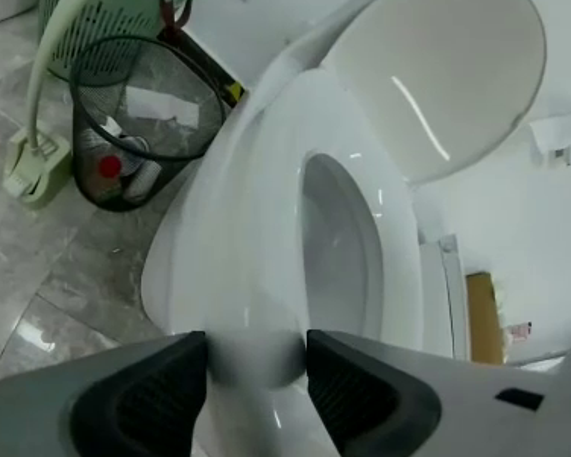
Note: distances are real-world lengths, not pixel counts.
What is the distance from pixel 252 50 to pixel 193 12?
245 millimetres

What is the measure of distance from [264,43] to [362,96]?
492 mm

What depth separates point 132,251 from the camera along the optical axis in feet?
1.420

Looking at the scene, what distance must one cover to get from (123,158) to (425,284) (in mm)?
1060

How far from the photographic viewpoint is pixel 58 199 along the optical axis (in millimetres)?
333

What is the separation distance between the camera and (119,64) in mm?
419

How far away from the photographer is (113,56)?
377 millimetres

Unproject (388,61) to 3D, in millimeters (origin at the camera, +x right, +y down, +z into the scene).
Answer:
(170, -263, 307)

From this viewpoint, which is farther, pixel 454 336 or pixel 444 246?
pixel 444 246

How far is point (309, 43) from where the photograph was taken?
0.303 metres

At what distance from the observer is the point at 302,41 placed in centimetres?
30.6

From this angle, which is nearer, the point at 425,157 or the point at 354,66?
the point at 354,66

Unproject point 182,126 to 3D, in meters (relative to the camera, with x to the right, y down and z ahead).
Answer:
(-0.308, -0.313, 0.619)

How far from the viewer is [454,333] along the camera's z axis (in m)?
0.687

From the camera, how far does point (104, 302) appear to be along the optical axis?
0.370 meters

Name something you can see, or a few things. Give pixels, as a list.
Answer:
- lid [454, 64]
- toilet seat [252, 201]

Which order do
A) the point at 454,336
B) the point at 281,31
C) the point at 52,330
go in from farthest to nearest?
the point at 454,336 > the point at 281,31 > the point at 52,330

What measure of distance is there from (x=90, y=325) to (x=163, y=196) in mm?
332
